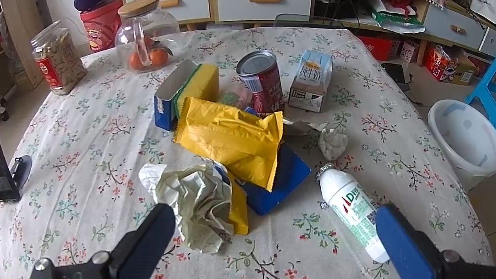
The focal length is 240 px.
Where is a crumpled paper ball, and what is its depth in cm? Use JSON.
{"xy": [200, 204], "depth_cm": 20.8}
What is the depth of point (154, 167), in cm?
20.6
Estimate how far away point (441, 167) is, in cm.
27.4
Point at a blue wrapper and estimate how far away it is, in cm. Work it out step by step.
Pixel: (284, 178)
Edge pixels: (248, 206), (299, 156)
Apparent size = sqrt((299 - 248)**2 + (206 - 156)**2) = 71 px
Actual size ~ 7.0 cm
Depth = focal length * actual size / apparent size = 240 * 7.0 / 71 = 23.7 cm
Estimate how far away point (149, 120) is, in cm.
31.0
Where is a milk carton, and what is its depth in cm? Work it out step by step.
Pixel: (310, 80)
Edge pixels: (295, 75), (328, 86)
Apparent size = sqrt((328 - 295)**2 + (86 - 75)**2) = 35 px
Actual size ~ 4.9 cm
Depth = focal length * actual size / apparent size = 240 * 4.9 / 35 = 33.6 cm
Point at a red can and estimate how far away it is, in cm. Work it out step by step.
Pixel: (261, 81)
Edge pixels: (245, 85), (280, 78)
Apparent size = sqrt((280 - 245)**2 + (85 - 78)**2) = 36 px
Actual size ~ 4.2 cm
Depth = focal length * actual size / apparent size = 240 * 4.2 / 36 = 28.0 cm
